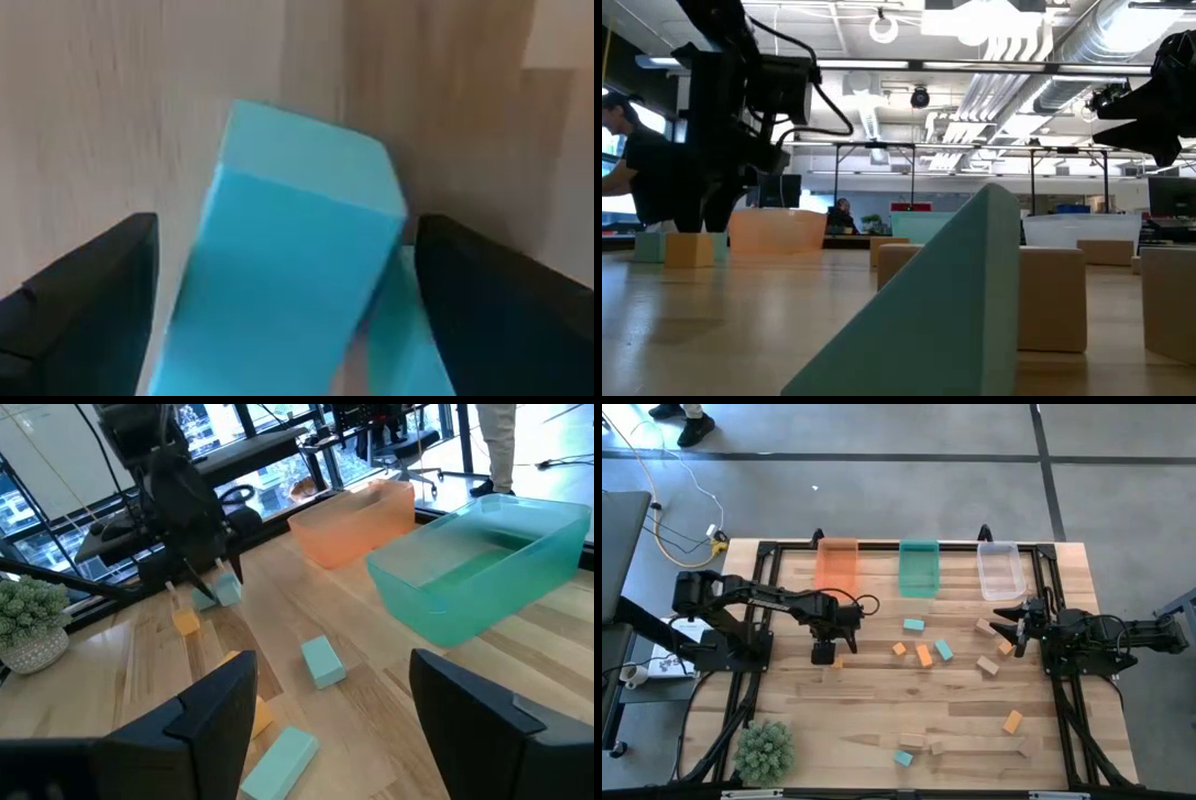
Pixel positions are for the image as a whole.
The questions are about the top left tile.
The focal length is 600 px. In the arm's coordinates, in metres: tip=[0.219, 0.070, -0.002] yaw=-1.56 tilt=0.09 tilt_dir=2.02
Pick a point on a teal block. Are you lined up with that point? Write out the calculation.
Teal block: at (287, 287)
Where the gripper would land: (299, 244)
Gap right in the image: about -0.002 m
Gap up in the image: about 0.002 m
Image right, in the arm's axes = (cos(yaw), sin(yaw)) = (cos(-1.56), sin(-1.56)) = (0.011, -1.000)
Image up, in the arm's axes = (-sin(yaw), cos(yaw)) = (1.000, 0.011)
Move = gap right * image right + gap up * image up = -0.002 * (0.011, -1.000) + 0.002 * (1.000, 0.011) = (0.002, 0.002) m
Goal = tip + move = (0.219, 0.070) + (0.002, 0.002) = (0.221, 0.072) m
Distance to move = sqrt(0.002^2 + 0.002^2) = 0.003 m
Lined up (within 0.02 m)? 0.003 < 0.02, so yes
